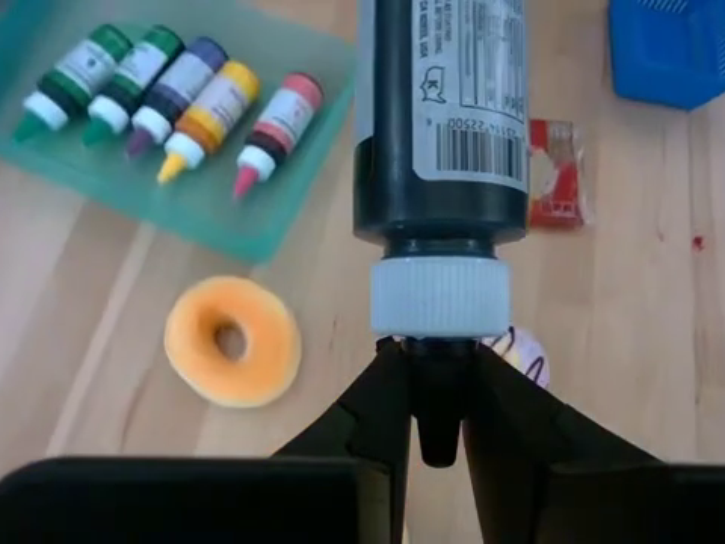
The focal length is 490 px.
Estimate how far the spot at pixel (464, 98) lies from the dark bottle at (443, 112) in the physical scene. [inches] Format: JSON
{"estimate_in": 0.2}

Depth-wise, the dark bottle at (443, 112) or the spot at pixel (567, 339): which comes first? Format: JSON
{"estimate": "dark bottle at (443, 112)"}

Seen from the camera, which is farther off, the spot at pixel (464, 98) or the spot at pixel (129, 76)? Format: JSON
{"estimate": "spot at pixel (129, 76)"}

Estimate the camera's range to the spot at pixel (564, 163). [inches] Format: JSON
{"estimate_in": 17.1}

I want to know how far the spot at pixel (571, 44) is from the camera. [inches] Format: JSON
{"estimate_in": 20.1}

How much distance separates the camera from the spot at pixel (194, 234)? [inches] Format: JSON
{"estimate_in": 15.2}

